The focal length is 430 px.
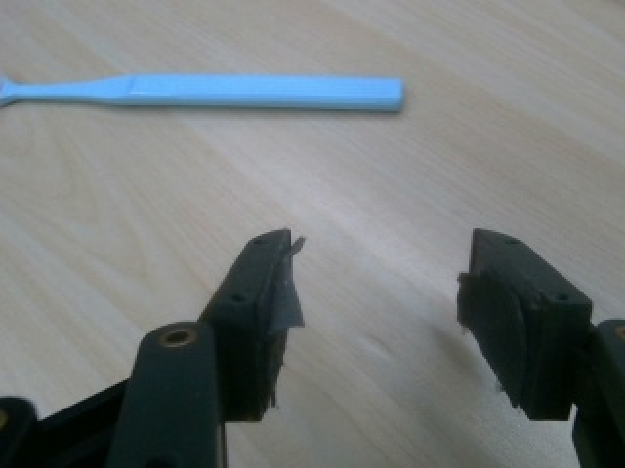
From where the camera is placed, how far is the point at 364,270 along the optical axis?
0.129 metres

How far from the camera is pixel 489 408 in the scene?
0.109 meters

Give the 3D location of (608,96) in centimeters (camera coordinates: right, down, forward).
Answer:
(10.3, -4.8, 14.0)

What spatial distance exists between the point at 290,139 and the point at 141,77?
0.065 m

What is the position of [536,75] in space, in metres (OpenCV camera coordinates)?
(0.081, -0.058, 0.148)

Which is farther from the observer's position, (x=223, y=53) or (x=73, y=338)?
(x=223, y=53)

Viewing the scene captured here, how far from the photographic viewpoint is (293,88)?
0.507 feet

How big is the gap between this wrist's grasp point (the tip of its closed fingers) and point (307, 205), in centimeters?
3.8

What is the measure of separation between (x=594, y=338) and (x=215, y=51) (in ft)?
0.541

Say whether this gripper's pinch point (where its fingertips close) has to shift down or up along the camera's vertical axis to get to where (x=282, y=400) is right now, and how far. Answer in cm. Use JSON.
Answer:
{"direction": "down", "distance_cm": 4.0}

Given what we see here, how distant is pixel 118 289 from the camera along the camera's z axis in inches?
5.44

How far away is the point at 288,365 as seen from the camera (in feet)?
0.398

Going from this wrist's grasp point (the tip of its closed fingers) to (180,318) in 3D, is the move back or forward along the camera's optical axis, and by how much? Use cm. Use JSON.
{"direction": "forward", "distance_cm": 2.0}

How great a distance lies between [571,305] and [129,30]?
7.72 inches

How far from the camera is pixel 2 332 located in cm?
13.8

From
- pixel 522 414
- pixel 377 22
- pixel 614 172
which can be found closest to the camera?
pixel 522 414

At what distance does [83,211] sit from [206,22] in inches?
3.68

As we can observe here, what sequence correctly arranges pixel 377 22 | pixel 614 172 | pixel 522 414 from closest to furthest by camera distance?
pixel 522 414 → pixel 614 172 → pixel 377 22

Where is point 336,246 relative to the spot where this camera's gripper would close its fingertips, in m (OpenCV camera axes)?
(-0.009, -0.002, 0.022)

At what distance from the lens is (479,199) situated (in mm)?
132

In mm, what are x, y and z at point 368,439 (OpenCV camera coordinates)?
(15, 54, 111)

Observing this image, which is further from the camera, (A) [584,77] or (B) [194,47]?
(B) [194,47]

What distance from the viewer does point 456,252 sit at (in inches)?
4.99

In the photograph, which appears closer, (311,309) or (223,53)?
(311,309)

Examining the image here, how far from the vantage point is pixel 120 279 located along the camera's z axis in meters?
0.139

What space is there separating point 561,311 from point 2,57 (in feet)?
0.749

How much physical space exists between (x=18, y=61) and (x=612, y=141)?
0.765ft
